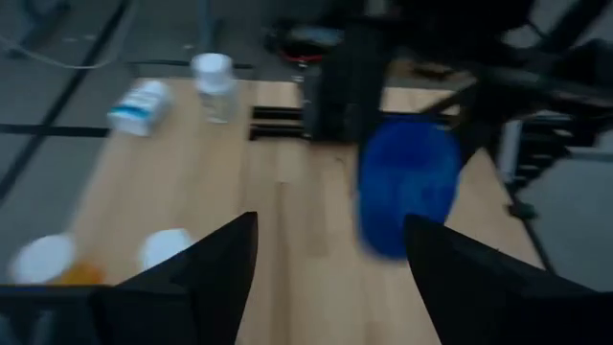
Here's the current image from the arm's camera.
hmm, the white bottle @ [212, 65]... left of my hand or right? left
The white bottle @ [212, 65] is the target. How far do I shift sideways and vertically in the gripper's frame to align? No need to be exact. 14 cm to the left / 5 cm up
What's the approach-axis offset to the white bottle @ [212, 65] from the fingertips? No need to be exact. around 35 cm
